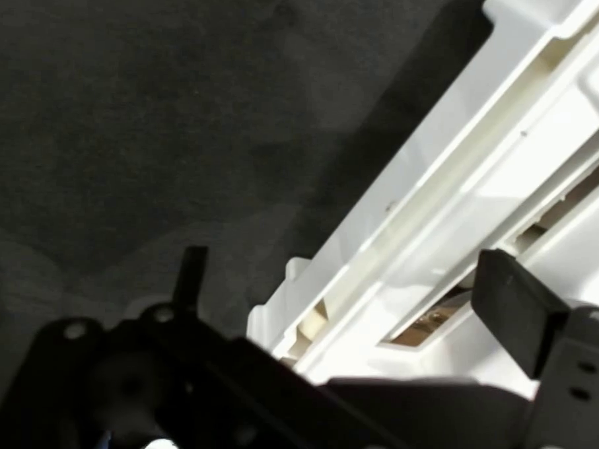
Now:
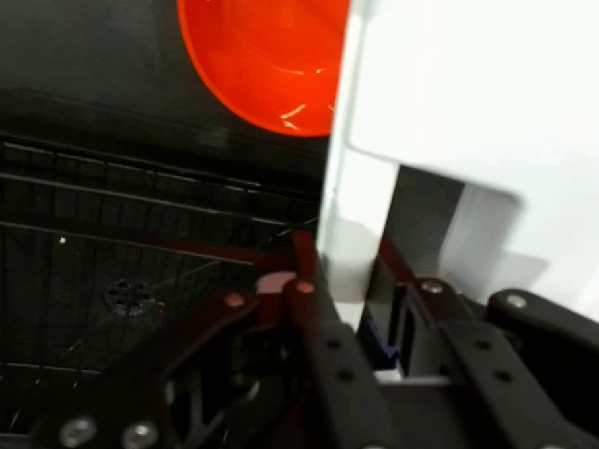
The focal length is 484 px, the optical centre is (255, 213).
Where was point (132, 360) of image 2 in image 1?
on the gripper
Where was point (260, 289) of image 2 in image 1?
on the gripper
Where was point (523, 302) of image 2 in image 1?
on the gripper
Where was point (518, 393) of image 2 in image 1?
on the gripper
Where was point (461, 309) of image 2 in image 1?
on the gripper
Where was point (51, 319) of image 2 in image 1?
out of view
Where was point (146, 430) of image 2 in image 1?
on the gripper
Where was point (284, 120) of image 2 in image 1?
out of view
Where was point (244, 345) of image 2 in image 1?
on the gripper
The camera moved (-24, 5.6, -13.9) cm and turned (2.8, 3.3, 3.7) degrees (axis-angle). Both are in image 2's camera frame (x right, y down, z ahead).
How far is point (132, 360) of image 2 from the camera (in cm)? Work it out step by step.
Match in image 1: it moves with the camera, so can't triangulate
Estimated depth ≈ 9.6 cm
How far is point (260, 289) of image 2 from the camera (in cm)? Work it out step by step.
Match in image 1: it moves with the camera, so can't triangulate
Estimated depth ≈ 13.5 cm
